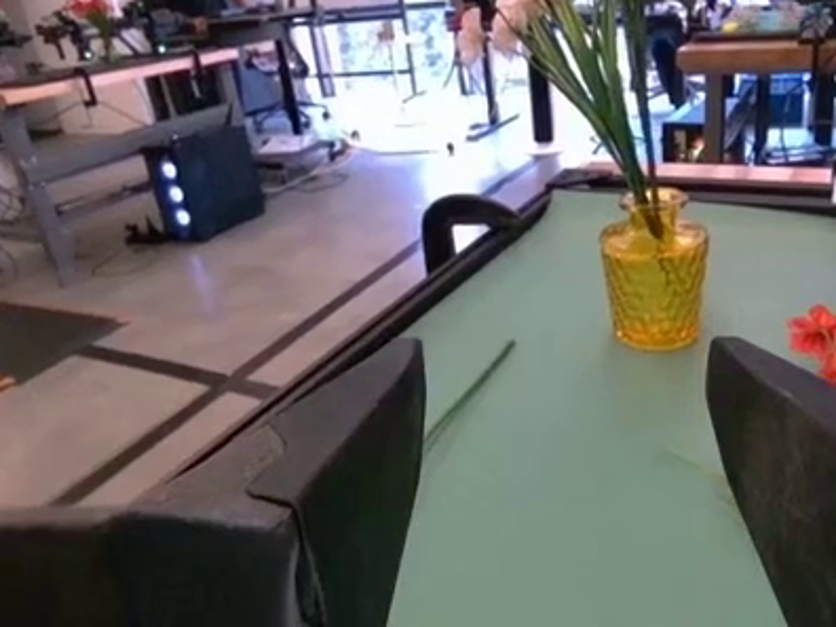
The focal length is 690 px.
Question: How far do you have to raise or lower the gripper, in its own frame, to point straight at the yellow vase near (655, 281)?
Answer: 0.116 m down

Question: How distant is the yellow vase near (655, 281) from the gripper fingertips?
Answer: approx. 0.353 m

